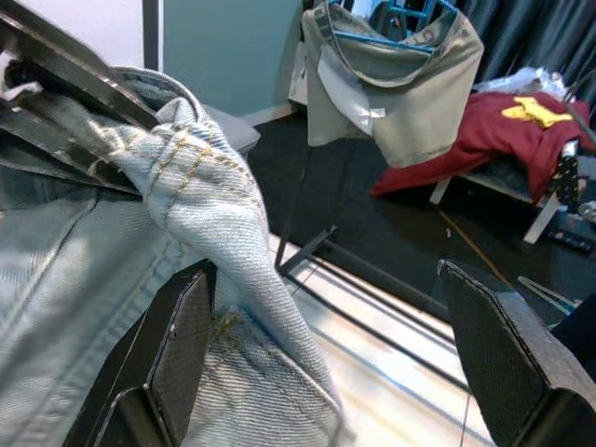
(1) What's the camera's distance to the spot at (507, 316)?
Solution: Approx. 8.0 cm
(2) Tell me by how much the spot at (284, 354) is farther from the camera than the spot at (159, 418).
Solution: Approx. 3.9 cm
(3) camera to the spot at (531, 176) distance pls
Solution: Approx. 131.1 cm
